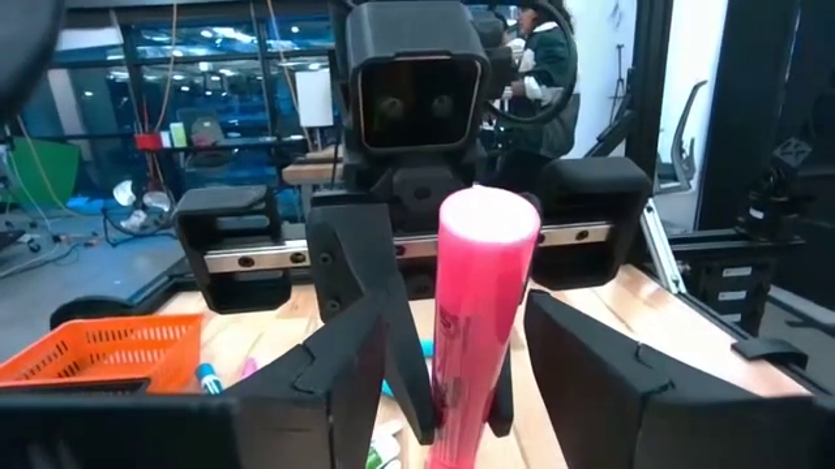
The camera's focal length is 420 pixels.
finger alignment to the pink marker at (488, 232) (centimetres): 0.2 to the right, 3.1 up
